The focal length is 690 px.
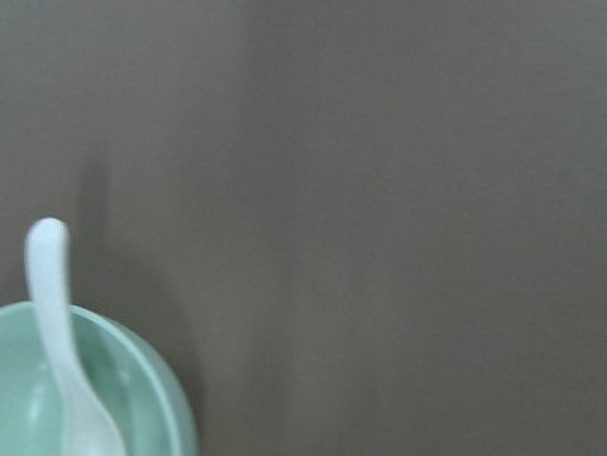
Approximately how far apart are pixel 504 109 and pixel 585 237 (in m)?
0.06

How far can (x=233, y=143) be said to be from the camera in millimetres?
341

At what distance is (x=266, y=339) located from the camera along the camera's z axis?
0.32m

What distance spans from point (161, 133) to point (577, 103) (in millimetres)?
196

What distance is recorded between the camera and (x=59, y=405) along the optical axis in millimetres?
338

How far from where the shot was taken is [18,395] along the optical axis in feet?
1.09

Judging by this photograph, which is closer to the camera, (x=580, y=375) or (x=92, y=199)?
(x=580, y=375)

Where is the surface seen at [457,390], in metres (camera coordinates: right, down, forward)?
(0.066, 0.069, 0.297)

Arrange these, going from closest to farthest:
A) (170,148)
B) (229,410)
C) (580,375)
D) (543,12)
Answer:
(580,375) < (543,12) < (229,410) < (170,148)

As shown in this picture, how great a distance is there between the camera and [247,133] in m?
0.34

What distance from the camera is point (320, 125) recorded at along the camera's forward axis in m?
0.33

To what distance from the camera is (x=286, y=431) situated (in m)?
0.32

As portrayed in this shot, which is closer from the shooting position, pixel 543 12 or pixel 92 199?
pixel 543 12

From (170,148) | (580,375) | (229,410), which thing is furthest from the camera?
(170,148)

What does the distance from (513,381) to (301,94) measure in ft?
0.53

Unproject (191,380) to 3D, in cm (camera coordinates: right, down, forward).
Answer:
(-5.4, 7.3, 33.3)

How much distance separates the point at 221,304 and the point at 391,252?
86 millimetres

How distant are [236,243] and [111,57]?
12.4 centimetres

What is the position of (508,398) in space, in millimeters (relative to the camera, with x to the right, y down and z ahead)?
(85, 71, 291)

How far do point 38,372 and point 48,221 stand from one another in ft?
0.28

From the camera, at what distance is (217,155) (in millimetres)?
342

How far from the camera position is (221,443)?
325 mm

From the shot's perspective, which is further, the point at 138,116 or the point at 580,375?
the point at 138,116
